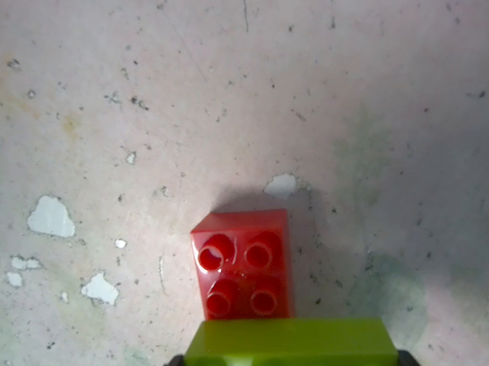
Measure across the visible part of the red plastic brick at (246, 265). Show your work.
Actual size ≈ 3.0 cm
Edge pixels: (197, 268), (290, 263)
Apparent size = √((290 - 197)² + (268 - 263)²) = 93 px
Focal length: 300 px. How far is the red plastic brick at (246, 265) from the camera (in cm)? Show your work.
Depth = focal length × actual size / apparent size = 300 × 3.0 / 93 = 9.7 cm
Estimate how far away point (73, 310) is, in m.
0.139
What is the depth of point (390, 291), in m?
0.121
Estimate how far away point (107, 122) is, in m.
0.117
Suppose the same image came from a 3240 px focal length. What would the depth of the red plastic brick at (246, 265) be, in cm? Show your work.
Depth = focal length × actual size / apparent size = 3240 × 3.0 / 93 = 104.5 cm
